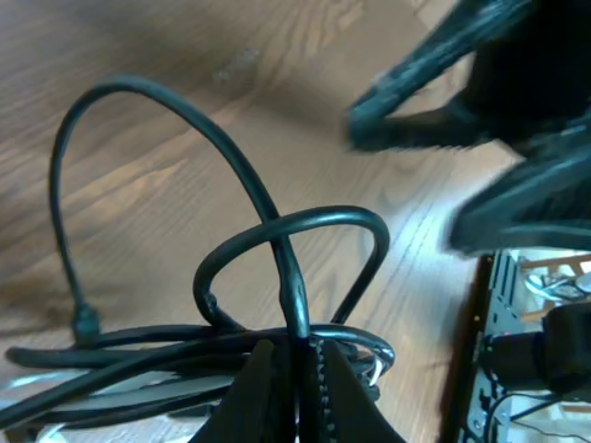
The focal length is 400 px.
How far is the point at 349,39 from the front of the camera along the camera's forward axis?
0.60m

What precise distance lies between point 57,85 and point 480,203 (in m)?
0.33

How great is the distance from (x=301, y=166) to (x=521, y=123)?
0.30 meters

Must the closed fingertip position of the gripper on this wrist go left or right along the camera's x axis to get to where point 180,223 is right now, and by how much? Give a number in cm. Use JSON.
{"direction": "left", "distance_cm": 9.6}

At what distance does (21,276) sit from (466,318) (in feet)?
1.62

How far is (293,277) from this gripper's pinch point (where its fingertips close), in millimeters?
20

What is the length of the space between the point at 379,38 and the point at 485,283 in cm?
42.7

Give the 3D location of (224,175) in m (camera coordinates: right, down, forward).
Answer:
(-0.067, -0.043, 0.378)

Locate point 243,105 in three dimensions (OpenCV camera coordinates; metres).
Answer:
(-0.056, -0.124, 0.426)

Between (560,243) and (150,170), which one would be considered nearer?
(560,243)

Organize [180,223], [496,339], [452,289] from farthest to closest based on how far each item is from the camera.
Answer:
[452,289], [496,339], [180,223]

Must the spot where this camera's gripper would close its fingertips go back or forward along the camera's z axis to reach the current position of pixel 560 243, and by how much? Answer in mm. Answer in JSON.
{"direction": "forward", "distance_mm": 37}

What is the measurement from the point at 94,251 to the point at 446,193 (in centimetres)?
50.1

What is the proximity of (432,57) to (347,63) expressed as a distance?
47.0 cm

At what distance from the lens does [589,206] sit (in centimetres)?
12.5

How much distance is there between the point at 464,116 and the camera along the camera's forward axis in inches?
6.20

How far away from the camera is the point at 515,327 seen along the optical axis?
54.8cm

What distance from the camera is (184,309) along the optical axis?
1.018ft

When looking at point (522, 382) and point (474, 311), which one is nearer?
point (522, 382)

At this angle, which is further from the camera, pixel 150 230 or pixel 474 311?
pixel 474 311

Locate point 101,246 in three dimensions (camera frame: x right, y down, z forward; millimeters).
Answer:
(-141, 18, 291)

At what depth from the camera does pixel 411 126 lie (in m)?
0.15

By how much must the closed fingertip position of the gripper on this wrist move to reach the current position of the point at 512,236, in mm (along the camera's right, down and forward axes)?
(69, -29, 30)

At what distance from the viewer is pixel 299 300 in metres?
0.10

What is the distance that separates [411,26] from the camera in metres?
0.76

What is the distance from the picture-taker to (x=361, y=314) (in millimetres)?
419

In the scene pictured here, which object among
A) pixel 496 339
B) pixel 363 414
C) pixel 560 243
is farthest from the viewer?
pixel 496 339
